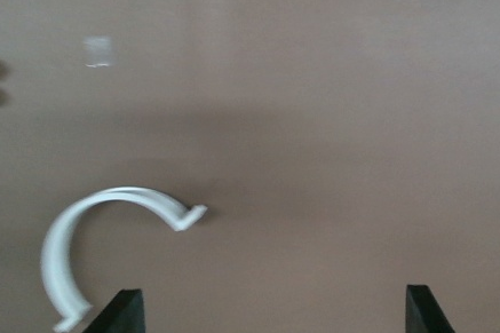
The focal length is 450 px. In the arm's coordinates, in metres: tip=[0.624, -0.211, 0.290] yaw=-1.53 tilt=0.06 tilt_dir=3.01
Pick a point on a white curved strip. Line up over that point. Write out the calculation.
White curved strip: at (58, 283)
Spot straight below the gripper: (299, 145)
Gap right in the picture ≈ -0.255 m
Gap up in the picture ≈ -0.137 m
Picture right, in the arm's axes = (cos(yaw), sin(yaw)) = (cos(-1.53), sin(-1.53)) = (0.041, -0.999)
Picture up, in the arm's axes = (-sin(yaw), cos(yaw)) = (0.999, 0.041)
Move = gap right × picture right + gap up × picture up = -0.255 × (0.041, -0.999) + (-0.137) × (0.999, 0.041) = (-0.147, 0.249) m
Goal = tip + move = (0.624, -0.211) + (-0.147, 0.249) = (0.477, 0.038) m
Distance to move = √((-0.147)² + 0.249²) = 0.289 m
Lined up before moving (within 0.02 m)? 0.289 ≥ 0.02, so no
